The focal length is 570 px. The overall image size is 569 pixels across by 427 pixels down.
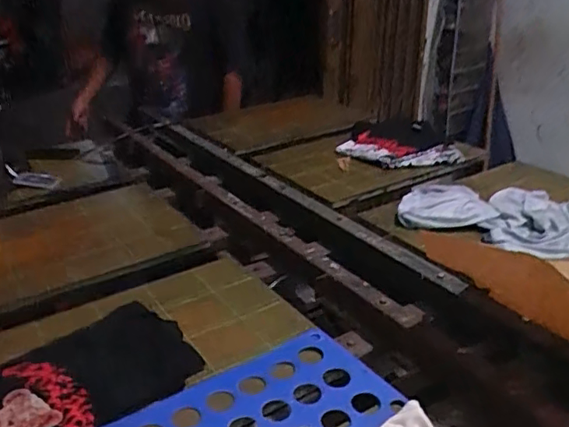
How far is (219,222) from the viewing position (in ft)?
4.18

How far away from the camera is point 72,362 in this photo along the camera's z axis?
0.91m

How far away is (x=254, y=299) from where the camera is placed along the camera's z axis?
3.414 feet

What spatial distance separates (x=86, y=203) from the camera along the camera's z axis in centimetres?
138.8

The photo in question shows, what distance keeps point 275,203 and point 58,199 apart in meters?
0.60

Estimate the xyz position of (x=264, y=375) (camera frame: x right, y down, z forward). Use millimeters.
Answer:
(-30, 240, 848)

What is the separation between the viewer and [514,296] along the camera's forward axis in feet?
2.85

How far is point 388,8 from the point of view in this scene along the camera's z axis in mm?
2492

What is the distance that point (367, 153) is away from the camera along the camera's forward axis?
5.082 feet

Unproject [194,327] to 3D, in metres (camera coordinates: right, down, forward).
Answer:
(-0.155, 0.195, 0.972)

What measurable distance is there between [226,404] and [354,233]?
18.79 inches

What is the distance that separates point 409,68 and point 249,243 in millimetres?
1860

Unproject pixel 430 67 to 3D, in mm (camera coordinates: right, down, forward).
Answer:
(697, -696, 2755)

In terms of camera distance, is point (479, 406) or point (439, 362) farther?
point (439, 362)

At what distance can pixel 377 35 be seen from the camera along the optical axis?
257.1 cm

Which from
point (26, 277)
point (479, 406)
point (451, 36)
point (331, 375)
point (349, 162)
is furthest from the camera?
point (451, 36)

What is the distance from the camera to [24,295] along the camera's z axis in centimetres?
108.5

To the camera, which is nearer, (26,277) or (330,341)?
(330,341)

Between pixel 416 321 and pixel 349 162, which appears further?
pixel 349 162

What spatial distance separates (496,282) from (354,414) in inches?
11.57

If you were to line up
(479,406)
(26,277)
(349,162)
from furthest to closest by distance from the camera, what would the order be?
(349,162), (26,277), (479,406)

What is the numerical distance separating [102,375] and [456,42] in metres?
2.37

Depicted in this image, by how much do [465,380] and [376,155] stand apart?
32.33 inches
